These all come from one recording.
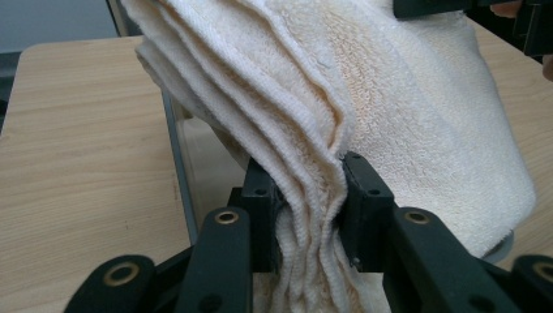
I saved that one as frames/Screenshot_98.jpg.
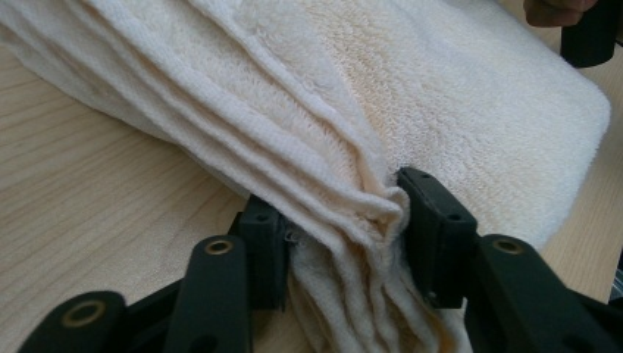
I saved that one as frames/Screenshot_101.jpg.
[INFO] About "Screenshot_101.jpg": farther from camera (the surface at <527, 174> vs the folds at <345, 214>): the surface at <527, 174>
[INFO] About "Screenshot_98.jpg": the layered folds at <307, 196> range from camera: 8.6 centimeters
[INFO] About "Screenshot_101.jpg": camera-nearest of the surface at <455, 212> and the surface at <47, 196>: the surface at <455, 212>
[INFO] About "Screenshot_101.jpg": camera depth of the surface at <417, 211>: 7.9 centimeters
